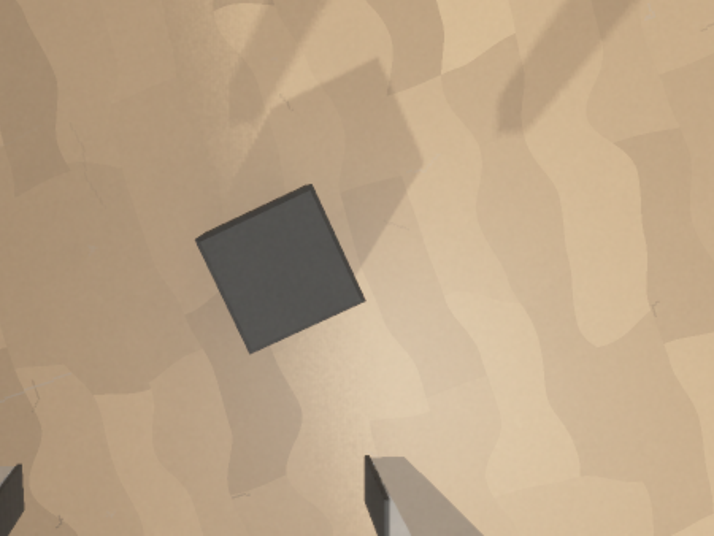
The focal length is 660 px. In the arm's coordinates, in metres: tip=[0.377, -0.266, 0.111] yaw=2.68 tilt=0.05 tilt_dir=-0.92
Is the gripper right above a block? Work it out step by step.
Block: at (280, 268)
Spot straight below the gripper: (221, 381)
Error right in the picture ≈ 0.018 m
Error up in the picture ≈ 0.040 m
Picture right, in the arm's axes = (cos(yaw), sin(yaw)) = (cos(2.68), sin(2.68)) = (-0.895, 0.445)
Picture up, in the arm's axes = (-sin(yaw), cos(yaw)) = (-0.445, -0.895)
Move = error right × picture right + error up × picture up = 0.018 × (-0.895, 0.445) + 0.040 × (-0.445, -0.895) = (-0.034, -0.028) m
New position = tip + move = (0.377, -0.266) + (-0.034, -0.028) = (0.343, -0.294) m
Distance to move = √((-0.034)² + (-0.028)²) = 0.044 m
Lined up (within 0.02 m)? 0.044 ≥ 0.02, so no
